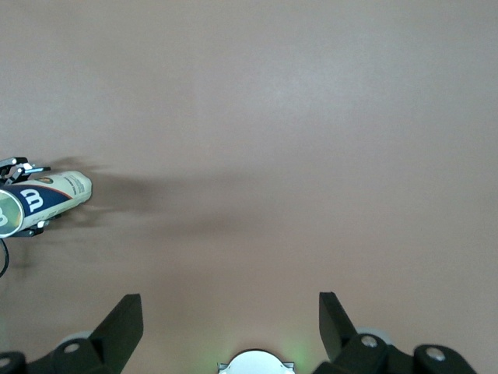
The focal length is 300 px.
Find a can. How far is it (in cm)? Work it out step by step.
Location: (29, 202)
Endpoints: (32, 179), (49, 218)
Size in the image = sqrt((49 - 32)**2 + (218 - 179)**2) = 43 px
Real size ~ 7.2 cm
Depth = focal length * real size / size in the image = 300 * 7.2 / 43 = 50.2 cm
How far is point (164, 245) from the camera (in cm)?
67.5
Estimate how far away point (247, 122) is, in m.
0.614
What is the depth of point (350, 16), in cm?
56.7
